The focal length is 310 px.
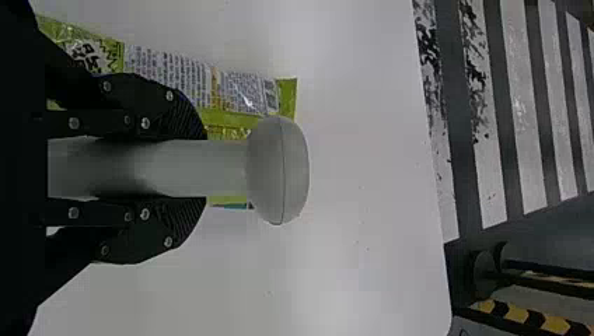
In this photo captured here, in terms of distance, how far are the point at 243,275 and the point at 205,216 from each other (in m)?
0.081

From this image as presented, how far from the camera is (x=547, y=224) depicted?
9.350 ft

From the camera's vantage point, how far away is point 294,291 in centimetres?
37.8

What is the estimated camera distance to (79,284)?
0.841 feet

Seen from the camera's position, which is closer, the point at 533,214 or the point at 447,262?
the point at 447,262

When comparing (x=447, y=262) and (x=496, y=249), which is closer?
(x=447, y=262)

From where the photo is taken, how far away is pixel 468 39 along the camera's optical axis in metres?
2.272

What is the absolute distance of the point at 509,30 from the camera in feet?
8.925

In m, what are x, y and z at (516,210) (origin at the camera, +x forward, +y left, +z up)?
(2.498, -1.776, -0.365)

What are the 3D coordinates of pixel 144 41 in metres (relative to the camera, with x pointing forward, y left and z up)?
(0.304, 0.158, 0.126)

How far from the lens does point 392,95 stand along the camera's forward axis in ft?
1.703

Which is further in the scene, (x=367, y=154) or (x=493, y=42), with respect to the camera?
(x=493, y=42)

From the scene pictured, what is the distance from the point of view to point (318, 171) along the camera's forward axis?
0.415 m

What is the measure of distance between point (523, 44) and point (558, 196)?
5.187 feet

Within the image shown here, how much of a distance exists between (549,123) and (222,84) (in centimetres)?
389.2

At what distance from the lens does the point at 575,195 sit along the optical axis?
11.090 ft

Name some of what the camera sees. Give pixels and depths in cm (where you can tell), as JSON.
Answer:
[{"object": "green bag", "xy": [241, 90], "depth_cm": 30.4}, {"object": "scanner", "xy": [276, 171]}]

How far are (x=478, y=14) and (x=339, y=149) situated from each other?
265.5cm
